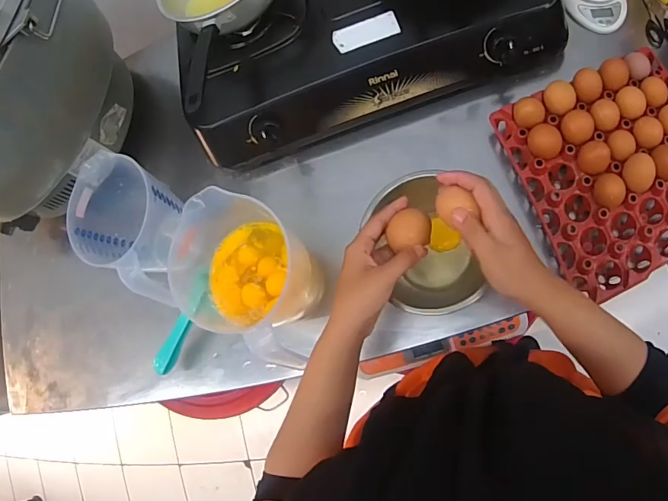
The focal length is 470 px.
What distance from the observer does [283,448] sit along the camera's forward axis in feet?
1.461

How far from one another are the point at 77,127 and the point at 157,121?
0.782 ft

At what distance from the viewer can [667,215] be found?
483mm

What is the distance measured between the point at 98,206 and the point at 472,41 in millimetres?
612

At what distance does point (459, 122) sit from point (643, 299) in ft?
2.934

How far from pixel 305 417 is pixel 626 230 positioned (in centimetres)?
46.8

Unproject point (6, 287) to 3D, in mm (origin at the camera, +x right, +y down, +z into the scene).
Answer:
(-726, 104, 853)

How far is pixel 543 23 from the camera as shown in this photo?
0.556 meters

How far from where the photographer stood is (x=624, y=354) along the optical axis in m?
0.367

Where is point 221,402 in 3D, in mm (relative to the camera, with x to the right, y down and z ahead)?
(-236, 325, 935)

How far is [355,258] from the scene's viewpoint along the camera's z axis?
472mm

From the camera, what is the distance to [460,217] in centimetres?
42.6

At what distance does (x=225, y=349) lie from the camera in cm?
66.3

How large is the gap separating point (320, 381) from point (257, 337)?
83 mm

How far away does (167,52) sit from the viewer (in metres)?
0.808

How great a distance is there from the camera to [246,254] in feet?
1.882

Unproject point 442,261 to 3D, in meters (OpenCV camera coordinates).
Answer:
(0.150, 0.017, 0.638)
